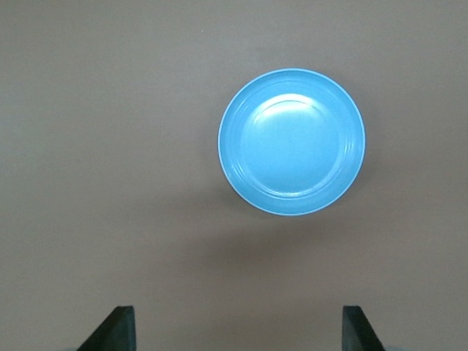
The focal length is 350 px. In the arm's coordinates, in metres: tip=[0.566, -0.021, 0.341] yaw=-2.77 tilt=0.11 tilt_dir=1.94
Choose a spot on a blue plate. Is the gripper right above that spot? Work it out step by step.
Blue plate: pixel (293, 143)
Spot straight below the gripper: (254, 176)
Gap right in the image ~ 0.054 m
Gap up in the image ~ 0.045 m
Image right, in the arm's axes = (cos(yaw), sin(yaw)) = (cos(-2.77), sin(-2.77)) = (-0.932, -0.363)
Image up, in the arm's axes = (-sin(yaw), cos(yaw)) = (0.363, -0.932)
Move = gap right * image right + gap up * image up = 0.054 * (-0.932, -0.363) + 0.045 * (0.363, -0.932) = (-0.034, -0.062) m
New position = tip + move = (0.566, -0.021) + (-0.034, -0.062) = (0.532, -0.083) m
Distance to move = sqrt((-0.034)**2 + (-0.062)**2) = 0.071 m
Lined up (within 0.02 m)? 0.071 >= 0.02, so no
